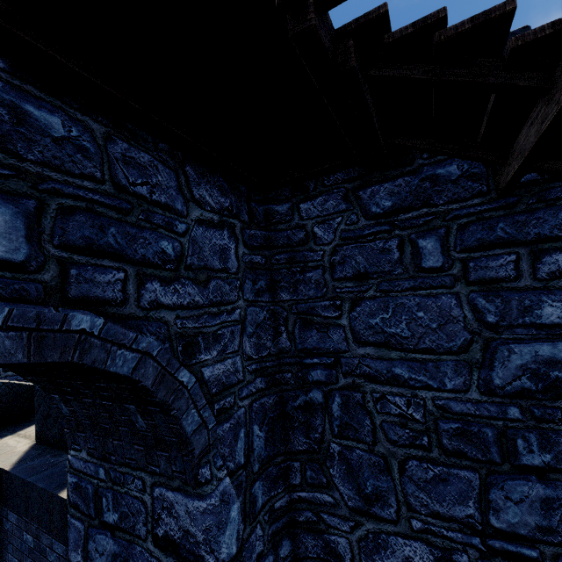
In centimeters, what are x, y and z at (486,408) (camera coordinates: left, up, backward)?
(-202, -126, -277)

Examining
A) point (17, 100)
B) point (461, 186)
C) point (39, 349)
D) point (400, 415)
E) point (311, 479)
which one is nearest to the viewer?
point (39, 349)

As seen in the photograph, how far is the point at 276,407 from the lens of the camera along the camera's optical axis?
363cm

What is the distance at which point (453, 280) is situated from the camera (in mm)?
2928

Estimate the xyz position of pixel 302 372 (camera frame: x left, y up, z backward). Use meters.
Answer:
(-0.28, -1.21, -3.70)

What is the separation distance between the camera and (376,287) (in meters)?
3.29

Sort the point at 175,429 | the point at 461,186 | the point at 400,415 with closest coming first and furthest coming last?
the point at 175,429
the point at 461,186
the point at 400,415

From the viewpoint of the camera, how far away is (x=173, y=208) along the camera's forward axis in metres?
2.59

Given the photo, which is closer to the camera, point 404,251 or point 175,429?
point 175,429

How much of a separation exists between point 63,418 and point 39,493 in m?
1.37

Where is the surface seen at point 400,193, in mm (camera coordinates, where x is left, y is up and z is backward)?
(-1361, 992, -3191)

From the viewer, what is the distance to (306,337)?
3.69 meters

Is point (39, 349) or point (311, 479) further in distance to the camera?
point (311, 479)

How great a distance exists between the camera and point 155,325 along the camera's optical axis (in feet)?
7.52

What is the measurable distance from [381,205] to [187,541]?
380 centimetres

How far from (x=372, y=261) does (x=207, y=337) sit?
2.05 meters

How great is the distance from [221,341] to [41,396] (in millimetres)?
4449

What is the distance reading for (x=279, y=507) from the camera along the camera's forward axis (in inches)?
138

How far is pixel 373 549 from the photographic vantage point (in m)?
3.23

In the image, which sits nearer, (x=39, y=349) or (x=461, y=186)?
(x=39, y=349)

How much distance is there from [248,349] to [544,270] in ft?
10.1

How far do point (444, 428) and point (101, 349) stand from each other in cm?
327

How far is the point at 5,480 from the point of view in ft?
13.8
